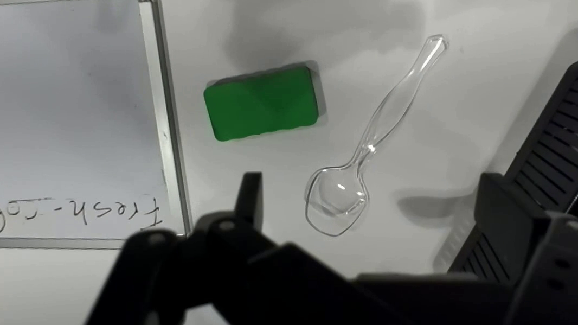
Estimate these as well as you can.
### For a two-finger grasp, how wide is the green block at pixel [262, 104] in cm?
5.9 centimetres

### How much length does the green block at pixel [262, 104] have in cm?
11.3 centimetres

